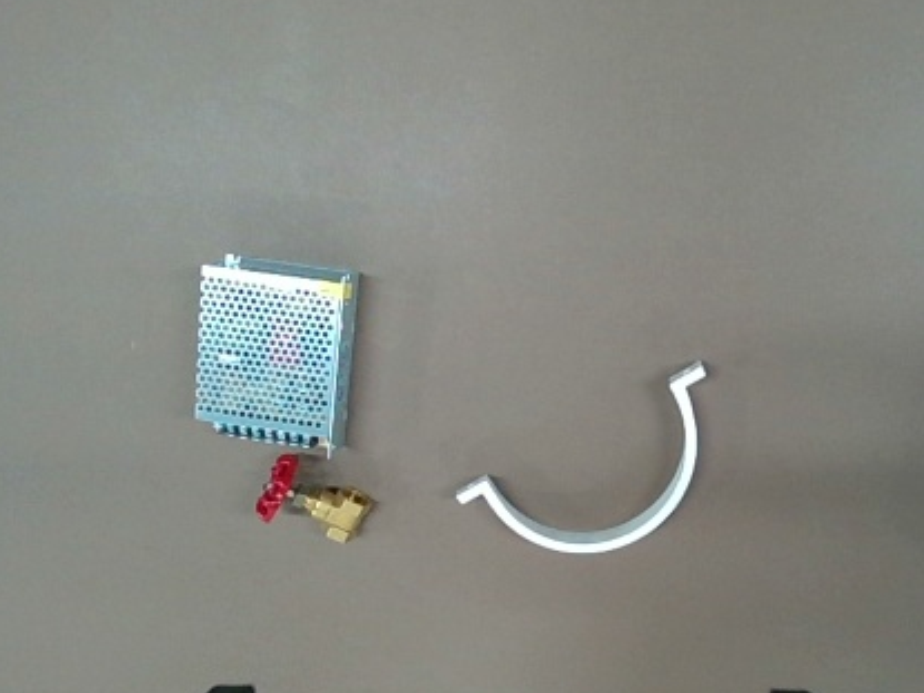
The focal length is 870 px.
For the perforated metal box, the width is 0.10 metres.
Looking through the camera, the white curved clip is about 0.63 metres away.
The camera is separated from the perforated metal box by 0.59 metres.
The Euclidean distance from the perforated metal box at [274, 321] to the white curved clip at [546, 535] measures 0.24 metres.
